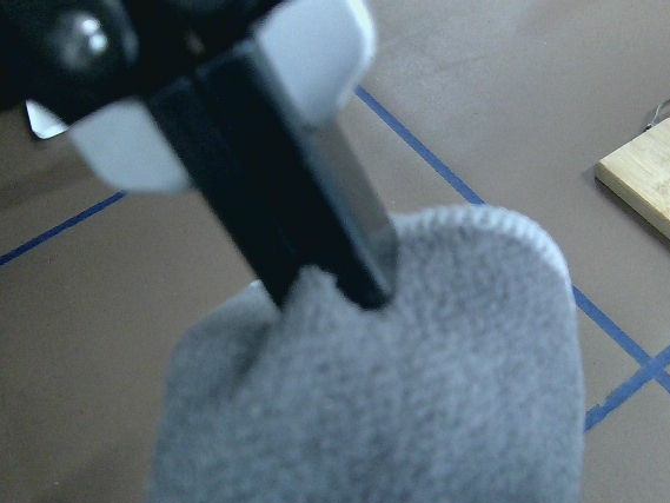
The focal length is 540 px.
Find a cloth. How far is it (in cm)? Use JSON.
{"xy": [336, 432], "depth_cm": 9.1}
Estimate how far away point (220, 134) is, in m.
0.079
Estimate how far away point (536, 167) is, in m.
0.468
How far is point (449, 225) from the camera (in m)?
0.097
